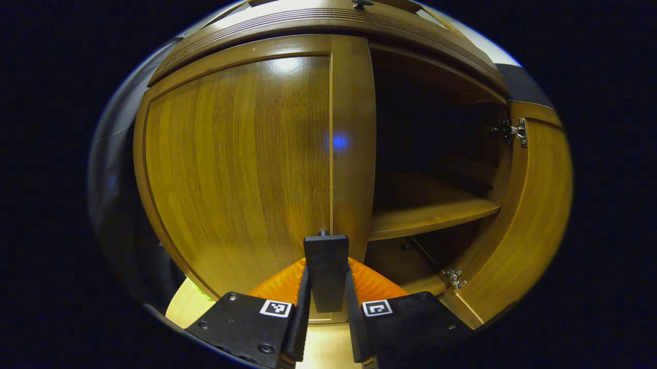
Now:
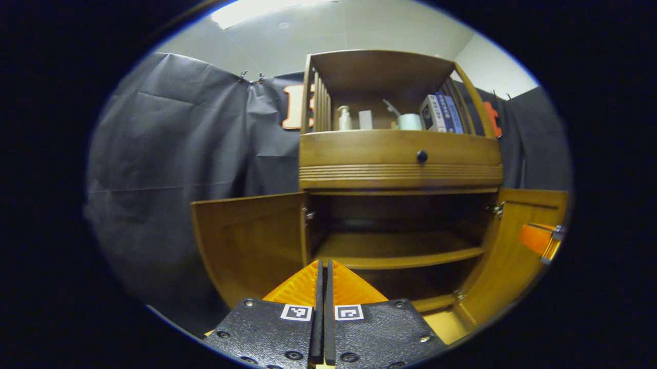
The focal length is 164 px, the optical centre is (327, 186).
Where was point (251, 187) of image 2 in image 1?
hidden
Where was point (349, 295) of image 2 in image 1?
on the gripper
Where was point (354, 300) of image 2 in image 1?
on the gripper
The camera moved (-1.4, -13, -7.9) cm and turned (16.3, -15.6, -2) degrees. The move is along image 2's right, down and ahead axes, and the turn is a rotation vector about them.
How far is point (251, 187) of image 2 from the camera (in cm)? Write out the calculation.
Same point in image 1: hidden, so can't triangulate
Estimated depth: about 67.7 cm
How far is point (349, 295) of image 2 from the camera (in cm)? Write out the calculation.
Same point in image 1: it moves with the camera, so can't triangulate
Estimated depth: about 7.0 cm
